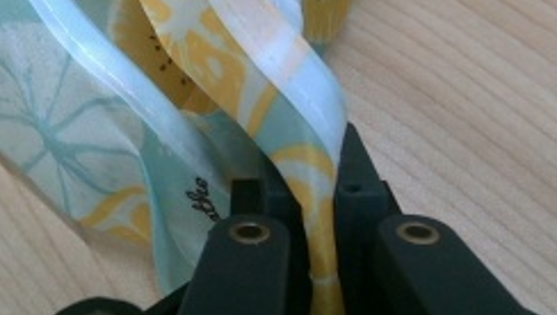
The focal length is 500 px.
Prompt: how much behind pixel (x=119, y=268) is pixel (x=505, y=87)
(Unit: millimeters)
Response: 38mm

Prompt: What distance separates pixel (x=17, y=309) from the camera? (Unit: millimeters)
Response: 108mm

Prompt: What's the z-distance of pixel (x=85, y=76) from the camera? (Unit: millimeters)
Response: 91mm

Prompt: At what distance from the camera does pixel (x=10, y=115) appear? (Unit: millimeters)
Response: 95mm

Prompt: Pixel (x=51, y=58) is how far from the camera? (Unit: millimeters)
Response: 92mm

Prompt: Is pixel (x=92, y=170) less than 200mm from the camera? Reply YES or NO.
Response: YES

